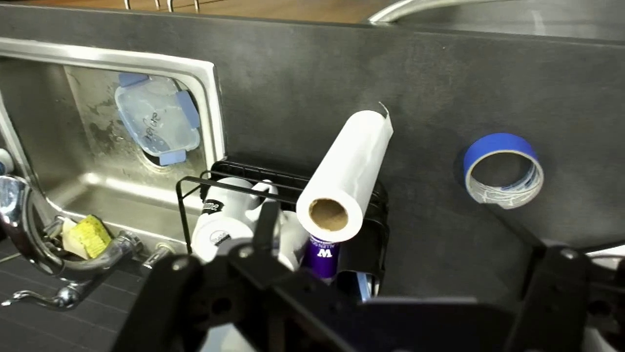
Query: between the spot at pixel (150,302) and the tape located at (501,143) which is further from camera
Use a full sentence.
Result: Of the spot at pixel (150,302) and the tape located at (501,143), the one farther from the camera is the tape located at (501,143).
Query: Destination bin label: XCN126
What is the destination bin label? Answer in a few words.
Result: XCN126
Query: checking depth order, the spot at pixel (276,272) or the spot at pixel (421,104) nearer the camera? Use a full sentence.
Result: The spot at pixel (276,272) and the spot at pixel (421,104) differ in depth, and the closer of them is the spot at pixel (276,272).
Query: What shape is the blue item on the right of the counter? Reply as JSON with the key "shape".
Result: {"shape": "ring"}
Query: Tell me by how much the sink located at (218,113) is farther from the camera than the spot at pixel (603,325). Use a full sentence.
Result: Behind the spot at pixel (603,325), at a greater camera distance, sits the sink located at (218,113), by 460 mm.
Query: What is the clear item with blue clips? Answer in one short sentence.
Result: It is a food storage container or its lid.
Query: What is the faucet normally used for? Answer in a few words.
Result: Dispensing water
